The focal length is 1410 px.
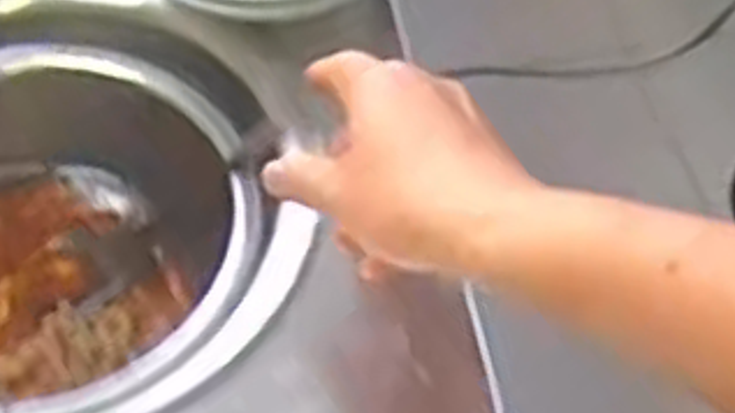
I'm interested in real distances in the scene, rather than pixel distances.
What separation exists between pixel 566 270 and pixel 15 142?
12.59 inches

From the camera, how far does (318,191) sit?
0.52 meters

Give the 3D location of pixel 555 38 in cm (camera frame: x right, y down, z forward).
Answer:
(23.4, -21.0, 176.3)

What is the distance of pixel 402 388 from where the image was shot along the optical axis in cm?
57.2

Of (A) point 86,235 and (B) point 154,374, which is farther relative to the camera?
(A) point 86,235

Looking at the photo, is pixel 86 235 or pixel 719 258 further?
pixel 86 235

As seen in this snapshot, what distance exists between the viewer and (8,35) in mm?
649

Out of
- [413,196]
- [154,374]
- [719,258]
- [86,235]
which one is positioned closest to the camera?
[719,258]

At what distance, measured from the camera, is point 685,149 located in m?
1.60

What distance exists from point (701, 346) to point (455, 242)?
88mm

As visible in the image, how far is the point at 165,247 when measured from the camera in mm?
689

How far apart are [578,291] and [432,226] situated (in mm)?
58

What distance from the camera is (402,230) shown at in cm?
48.1

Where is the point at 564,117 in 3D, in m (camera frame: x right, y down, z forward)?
(0.226, -0.103, 1.627)

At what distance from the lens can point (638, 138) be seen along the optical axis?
1.59m

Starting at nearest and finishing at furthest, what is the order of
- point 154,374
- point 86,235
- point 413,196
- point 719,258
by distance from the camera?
1. point 719,258
2. point 413,196
3. point 154,374
4. point 86,235

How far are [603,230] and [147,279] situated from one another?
0.976 ft

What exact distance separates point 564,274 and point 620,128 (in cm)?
117.6

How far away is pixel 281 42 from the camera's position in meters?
0.67

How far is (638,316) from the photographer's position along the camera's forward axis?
0.43 meters

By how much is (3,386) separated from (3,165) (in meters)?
0.10

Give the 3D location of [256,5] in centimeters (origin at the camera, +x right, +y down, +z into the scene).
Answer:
(-5.2, -9.3, 65.4)
